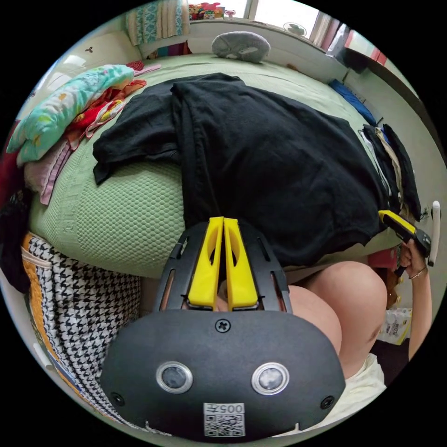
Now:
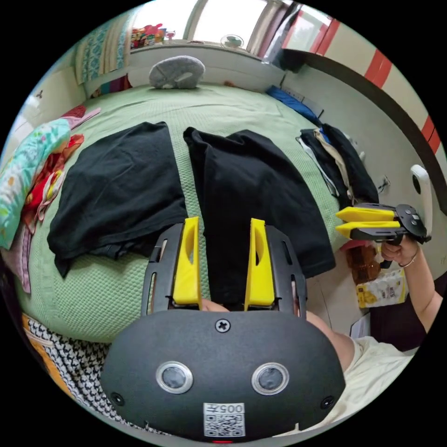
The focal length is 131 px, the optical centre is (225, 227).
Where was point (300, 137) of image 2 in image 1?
[362, 130]
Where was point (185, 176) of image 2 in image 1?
hidden
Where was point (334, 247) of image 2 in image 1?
[377, 242]
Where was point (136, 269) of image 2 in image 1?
hidden
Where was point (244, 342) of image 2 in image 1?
on the gripper
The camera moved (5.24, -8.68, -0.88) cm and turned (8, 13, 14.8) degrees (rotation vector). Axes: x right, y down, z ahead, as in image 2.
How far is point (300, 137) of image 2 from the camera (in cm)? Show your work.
Same point in image 1: (362, 130)
Lens distortion: too large to triangulate
Depth by eye ~ 43.4 cm
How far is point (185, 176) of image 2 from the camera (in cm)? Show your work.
Same point in image 1: hidden, so can't triangulate
Depth by eye ~ 24.5 cm
